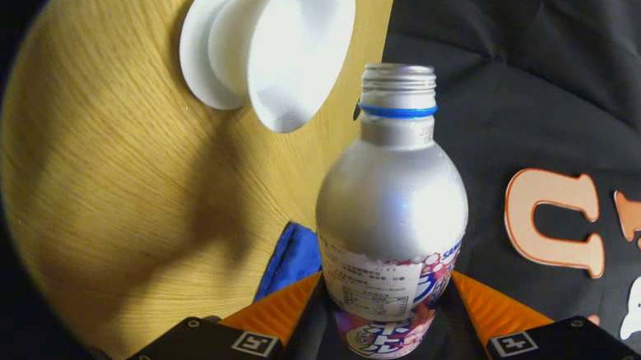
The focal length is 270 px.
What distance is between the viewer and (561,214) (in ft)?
1.29

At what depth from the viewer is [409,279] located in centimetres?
8.5

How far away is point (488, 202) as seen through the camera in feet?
1.48

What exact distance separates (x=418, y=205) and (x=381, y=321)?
0.07 m

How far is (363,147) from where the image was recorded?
3.47 inches

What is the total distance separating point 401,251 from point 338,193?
0.03m

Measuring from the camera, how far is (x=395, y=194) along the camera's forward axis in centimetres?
7.8

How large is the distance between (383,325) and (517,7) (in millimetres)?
830

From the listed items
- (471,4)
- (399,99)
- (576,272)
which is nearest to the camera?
(399,99)

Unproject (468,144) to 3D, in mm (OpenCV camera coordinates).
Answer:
(337, -91, 534)

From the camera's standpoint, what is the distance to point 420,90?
0.07 meters

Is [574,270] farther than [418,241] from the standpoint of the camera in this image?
Yes

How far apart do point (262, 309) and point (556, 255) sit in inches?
21.87

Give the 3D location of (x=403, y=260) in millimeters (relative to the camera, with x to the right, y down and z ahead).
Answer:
(26, 31, 80)

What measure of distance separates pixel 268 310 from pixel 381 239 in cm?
6.9

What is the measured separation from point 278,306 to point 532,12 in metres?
0.86

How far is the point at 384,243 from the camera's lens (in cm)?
7.9

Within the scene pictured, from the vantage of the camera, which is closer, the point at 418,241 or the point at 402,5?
the point at 418,241

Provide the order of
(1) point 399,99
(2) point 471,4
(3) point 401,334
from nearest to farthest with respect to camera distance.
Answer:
(1) point 399,99
(3) point 401,334
(2) point 471,4

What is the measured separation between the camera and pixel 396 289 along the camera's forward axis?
0.09 meters

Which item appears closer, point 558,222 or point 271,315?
point 271,315

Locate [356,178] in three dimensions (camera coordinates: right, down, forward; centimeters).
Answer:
(1.2, 0.0, 8.5)

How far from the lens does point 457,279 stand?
11.3cm
